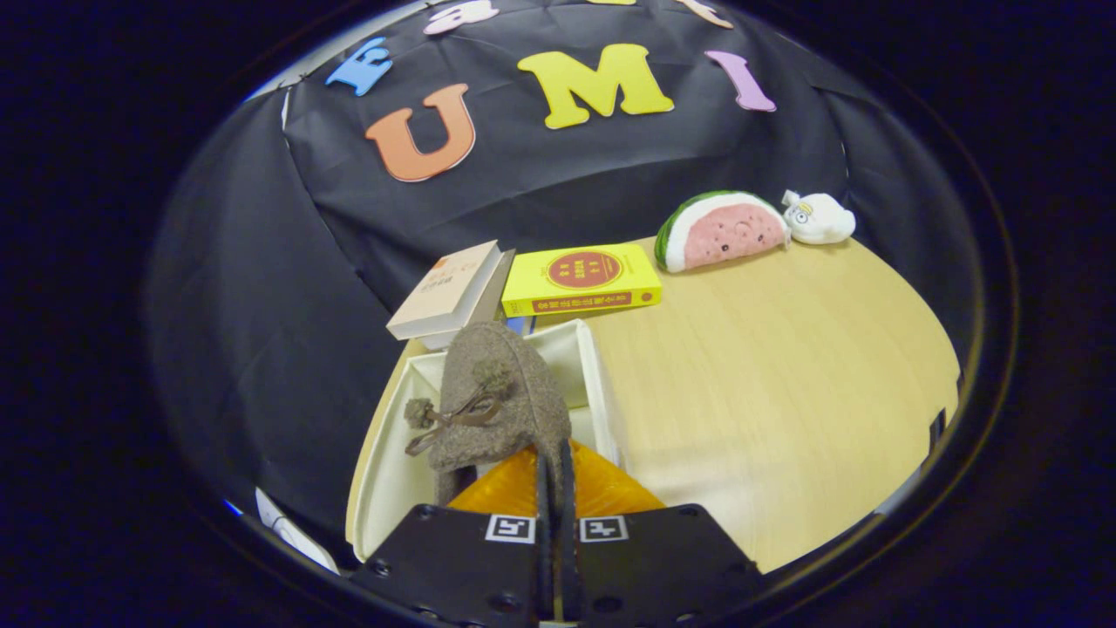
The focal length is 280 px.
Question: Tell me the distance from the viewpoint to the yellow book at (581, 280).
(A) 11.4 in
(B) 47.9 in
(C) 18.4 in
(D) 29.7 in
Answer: C

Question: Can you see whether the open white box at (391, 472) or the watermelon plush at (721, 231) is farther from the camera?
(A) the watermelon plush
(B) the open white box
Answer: A

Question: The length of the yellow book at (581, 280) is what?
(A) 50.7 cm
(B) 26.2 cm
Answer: B

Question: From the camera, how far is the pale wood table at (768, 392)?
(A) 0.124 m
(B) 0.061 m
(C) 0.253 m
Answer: C

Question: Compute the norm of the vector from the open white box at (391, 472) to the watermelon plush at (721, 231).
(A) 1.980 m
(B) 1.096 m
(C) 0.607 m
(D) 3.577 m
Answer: C

